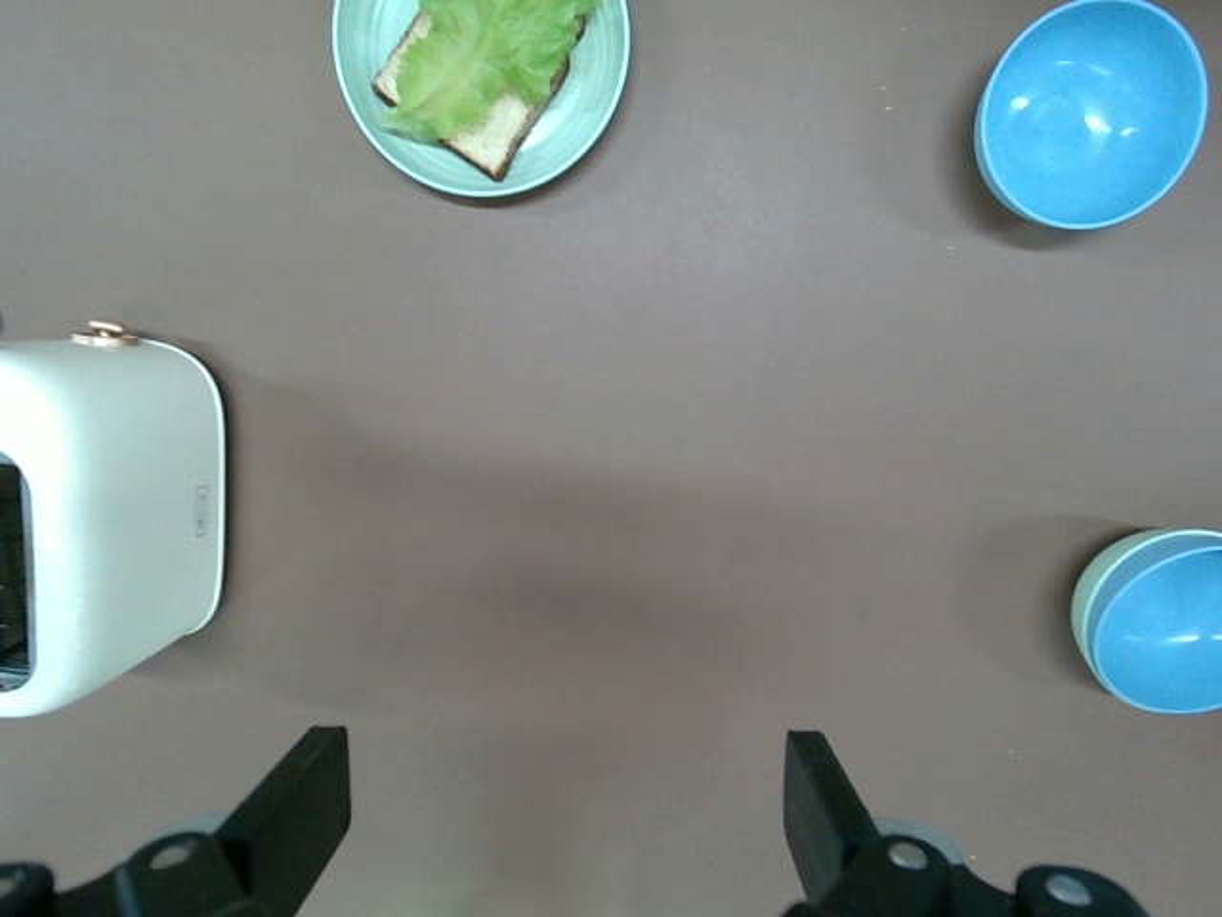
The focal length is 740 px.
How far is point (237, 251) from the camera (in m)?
0.55
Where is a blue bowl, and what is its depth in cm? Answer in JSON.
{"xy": [1175, 629], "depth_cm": 54.7}
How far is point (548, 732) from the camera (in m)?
0.61
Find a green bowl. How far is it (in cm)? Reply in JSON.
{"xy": [1085, 608], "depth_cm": 52.3}
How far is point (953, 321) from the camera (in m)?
0.53
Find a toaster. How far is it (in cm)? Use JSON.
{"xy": [111, 526], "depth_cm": 46.1}
